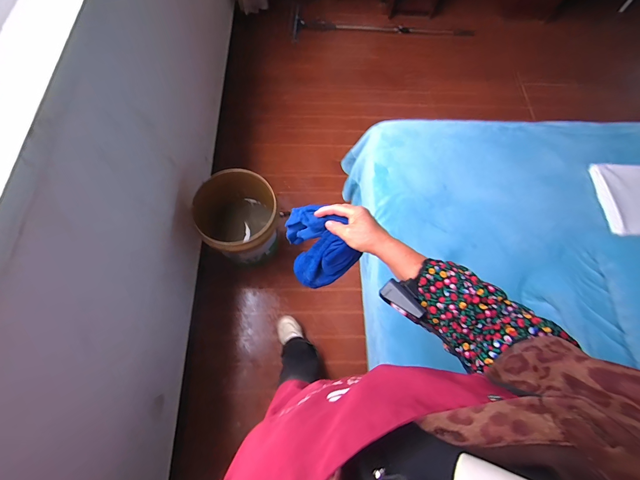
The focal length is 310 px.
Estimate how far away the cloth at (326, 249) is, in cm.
61.0
